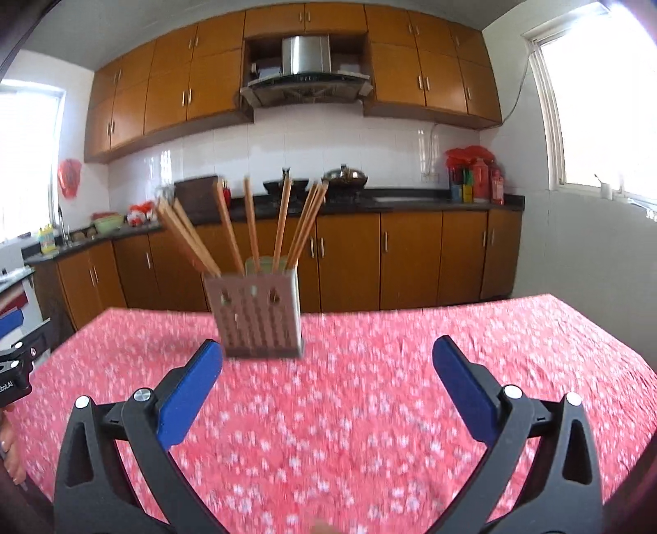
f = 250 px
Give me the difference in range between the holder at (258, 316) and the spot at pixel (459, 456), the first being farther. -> Around 0.17 metres.
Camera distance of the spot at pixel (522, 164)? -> Around 1.40 metres.
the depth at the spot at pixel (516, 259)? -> Around 1.61 metres.
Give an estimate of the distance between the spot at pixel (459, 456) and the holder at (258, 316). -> Around 0.32 metres.
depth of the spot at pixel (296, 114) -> Around 1.77 metres.
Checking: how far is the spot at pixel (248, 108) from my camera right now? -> Around 1.59 metres.
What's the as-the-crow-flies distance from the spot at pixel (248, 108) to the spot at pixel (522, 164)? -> Around 2.15 metres.
